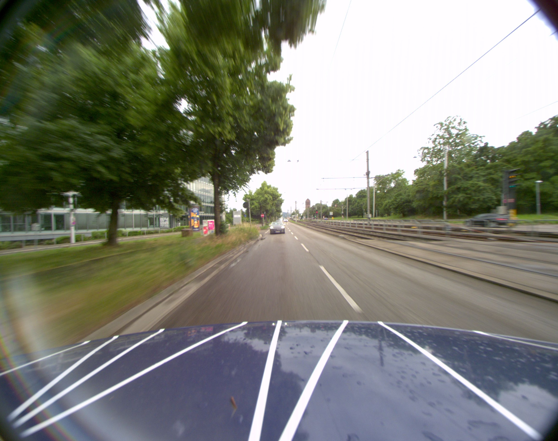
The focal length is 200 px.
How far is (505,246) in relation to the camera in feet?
28.4

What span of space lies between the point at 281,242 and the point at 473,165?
3199cm

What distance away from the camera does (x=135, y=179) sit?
489 inches

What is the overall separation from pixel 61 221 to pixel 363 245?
5041cm

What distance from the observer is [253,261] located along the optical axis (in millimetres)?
7905

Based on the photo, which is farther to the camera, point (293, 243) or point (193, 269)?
point (293, 243)

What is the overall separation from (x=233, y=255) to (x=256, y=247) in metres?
3.14

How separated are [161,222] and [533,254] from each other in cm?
4780

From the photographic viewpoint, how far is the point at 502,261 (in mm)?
6355

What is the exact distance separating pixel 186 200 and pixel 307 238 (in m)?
9.74

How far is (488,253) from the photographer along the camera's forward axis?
7.35m

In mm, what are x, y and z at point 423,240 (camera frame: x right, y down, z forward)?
(8458, 1048, 11586)

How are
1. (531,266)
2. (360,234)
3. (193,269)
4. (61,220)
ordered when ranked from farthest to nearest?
(61,220)
(360,234)
(531,266)
(193,269)

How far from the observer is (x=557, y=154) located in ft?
84.6

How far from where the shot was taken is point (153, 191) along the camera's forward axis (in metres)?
14.1

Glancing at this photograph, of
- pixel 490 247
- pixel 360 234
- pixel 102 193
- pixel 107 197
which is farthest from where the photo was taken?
pixel 360 234

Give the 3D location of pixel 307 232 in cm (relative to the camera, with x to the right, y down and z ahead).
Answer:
(329, 119, 2338)

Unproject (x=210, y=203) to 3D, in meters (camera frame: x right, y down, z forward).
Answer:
(-24.78, -6.66, 69.25)

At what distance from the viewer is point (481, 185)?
25.3 meters

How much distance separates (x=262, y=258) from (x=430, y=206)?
37.1m

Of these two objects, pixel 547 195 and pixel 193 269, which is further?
pixel 547 195

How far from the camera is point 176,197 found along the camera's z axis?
45.5 ft
